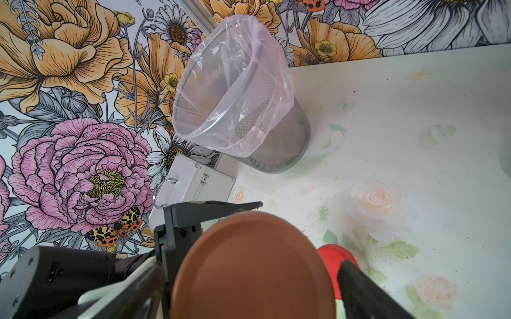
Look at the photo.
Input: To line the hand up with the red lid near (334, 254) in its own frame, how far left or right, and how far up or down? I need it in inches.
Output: right 4.9 in / down 5.7 in
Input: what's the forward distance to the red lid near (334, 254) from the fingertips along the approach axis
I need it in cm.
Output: about 12.5 cm
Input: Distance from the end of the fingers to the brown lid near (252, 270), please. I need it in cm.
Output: about 0.8 cm
